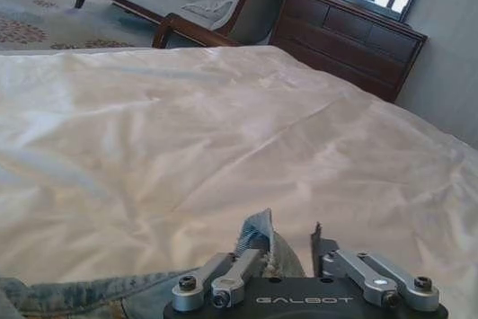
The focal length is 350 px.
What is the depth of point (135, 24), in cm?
348.2
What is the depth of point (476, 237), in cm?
60.7
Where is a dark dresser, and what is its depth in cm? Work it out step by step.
Pixel: (370, 50)
Edge pixels: (281, 11), (410, 69)
Size in pixels = sqrt((410 - 281)^2 + (69 - 11)^2) = 141 px
Actual size ≈ 110.3 cm
Depth = focal length * actual size / size in pixels = 350 * 110.3 / 141 = 273.8 cm
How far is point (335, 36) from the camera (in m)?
2.709
